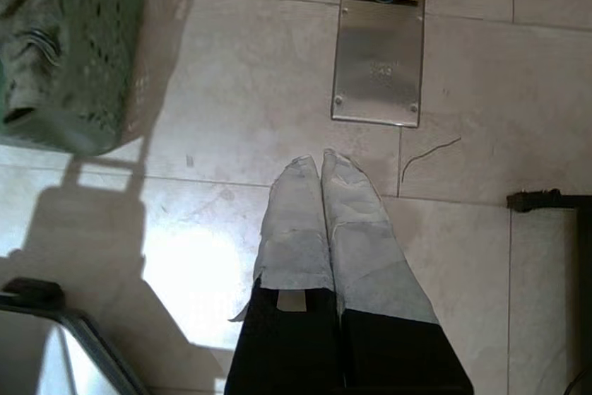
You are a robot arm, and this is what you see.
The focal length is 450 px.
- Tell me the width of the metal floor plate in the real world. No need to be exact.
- approximately 159mm
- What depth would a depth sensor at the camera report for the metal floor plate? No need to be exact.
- approximately 811mm
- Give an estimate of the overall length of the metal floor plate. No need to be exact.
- approximately 223mm
